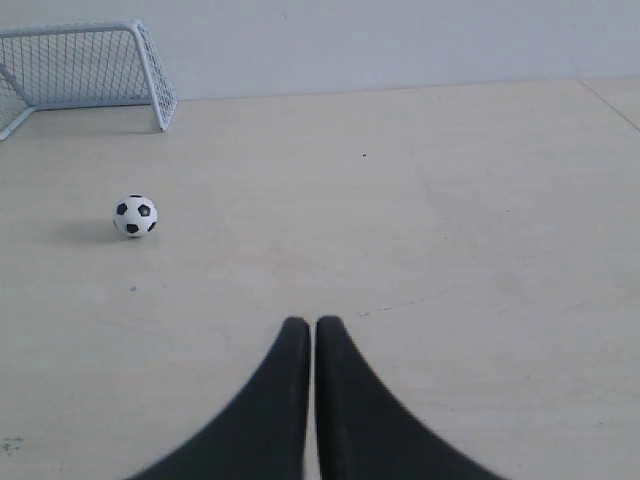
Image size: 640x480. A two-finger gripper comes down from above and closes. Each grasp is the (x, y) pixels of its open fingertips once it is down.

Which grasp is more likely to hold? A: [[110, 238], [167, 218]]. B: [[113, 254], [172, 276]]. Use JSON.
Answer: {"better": "A", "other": "misses"}

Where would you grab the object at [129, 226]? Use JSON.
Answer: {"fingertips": [[105, 238], [172, 219]]}

